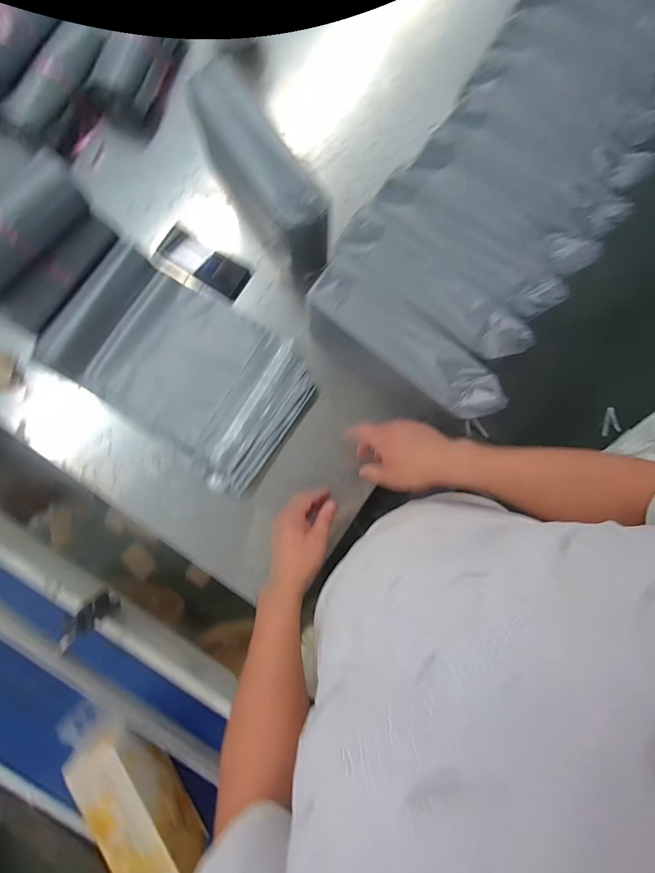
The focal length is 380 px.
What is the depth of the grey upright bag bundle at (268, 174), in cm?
64.4
